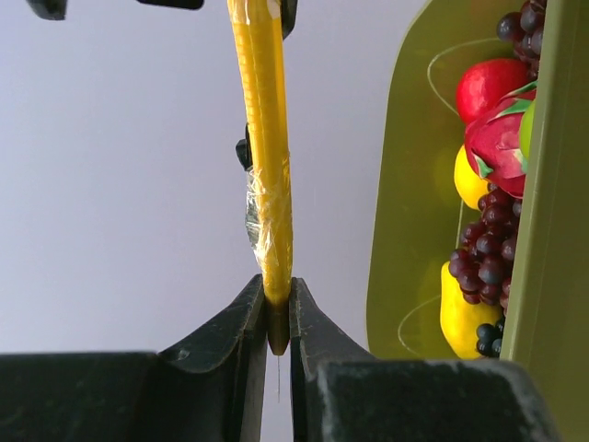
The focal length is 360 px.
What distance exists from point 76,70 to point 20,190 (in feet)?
0.64

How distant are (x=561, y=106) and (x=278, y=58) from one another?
16.3 cm

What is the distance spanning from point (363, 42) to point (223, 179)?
28.3cm

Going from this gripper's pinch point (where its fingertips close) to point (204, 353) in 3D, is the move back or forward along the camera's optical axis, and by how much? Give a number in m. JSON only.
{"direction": "back", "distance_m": 0.075}

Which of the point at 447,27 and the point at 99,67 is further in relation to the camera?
the point at 99,67

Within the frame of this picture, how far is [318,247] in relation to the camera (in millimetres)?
547

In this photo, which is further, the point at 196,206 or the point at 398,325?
the point at 196,206

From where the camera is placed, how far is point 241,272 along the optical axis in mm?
547

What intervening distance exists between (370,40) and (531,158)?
0.41 meters

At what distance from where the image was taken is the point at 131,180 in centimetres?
52.7

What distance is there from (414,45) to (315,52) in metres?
0.17

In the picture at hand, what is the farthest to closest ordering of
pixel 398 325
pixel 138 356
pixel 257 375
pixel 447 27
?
pixel 398 325, pixel 447 27, pixel 257 375, pixel 138 356

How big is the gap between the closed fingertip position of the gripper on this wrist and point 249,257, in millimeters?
403

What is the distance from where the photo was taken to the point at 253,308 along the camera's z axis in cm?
10.4

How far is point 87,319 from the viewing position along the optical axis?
0.55m

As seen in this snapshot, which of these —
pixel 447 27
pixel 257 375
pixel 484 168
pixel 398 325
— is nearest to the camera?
pixel 257 375

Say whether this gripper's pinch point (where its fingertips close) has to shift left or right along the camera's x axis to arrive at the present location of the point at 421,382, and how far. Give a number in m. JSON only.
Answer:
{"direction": "right", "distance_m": 0.019}

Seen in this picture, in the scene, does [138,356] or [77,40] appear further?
[77,40]

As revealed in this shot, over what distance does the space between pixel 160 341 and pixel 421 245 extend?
416 millimetres

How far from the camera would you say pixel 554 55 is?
17.1 centimetres

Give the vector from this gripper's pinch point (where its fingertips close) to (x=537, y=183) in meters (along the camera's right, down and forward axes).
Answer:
(0.125, -0.044, 0.027)

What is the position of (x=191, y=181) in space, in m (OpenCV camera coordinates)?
(-0.160, -0.062, 0.529)

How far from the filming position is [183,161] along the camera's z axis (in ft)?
1.72

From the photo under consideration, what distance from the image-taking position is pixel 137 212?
1.747ft

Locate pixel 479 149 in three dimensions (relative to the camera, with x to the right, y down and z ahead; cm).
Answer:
(16.1, -6.7, 32.0)

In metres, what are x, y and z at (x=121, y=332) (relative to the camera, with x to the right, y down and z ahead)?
(-0.278, 0.170, 0.554)

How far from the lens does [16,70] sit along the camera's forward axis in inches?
19.92
